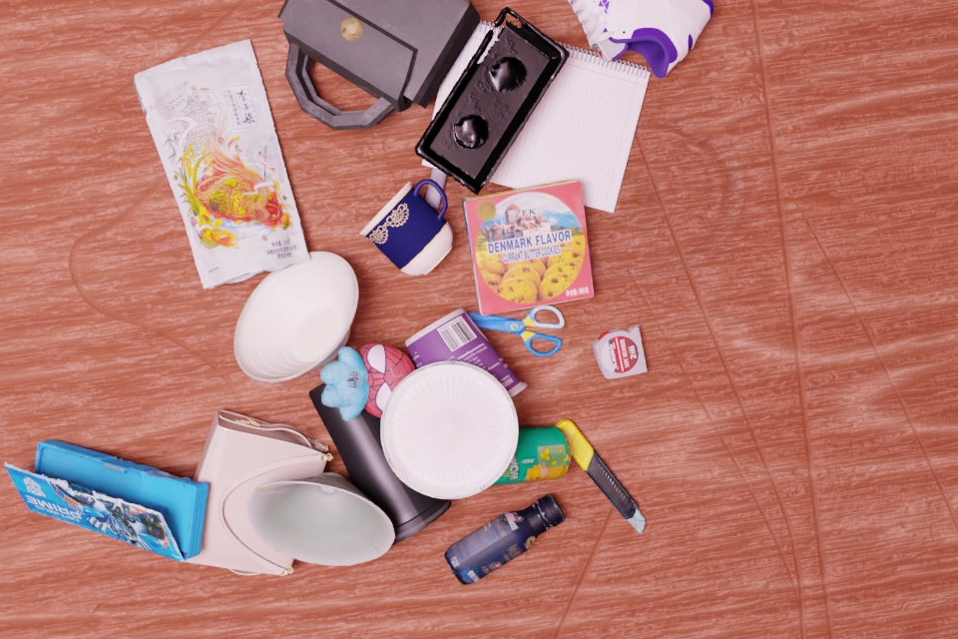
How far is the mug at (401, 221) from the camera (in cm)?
108.6
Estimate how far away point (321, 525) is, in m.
1.048
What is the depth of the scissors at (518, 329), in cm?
115.4
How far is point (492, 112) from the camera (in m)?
1.016
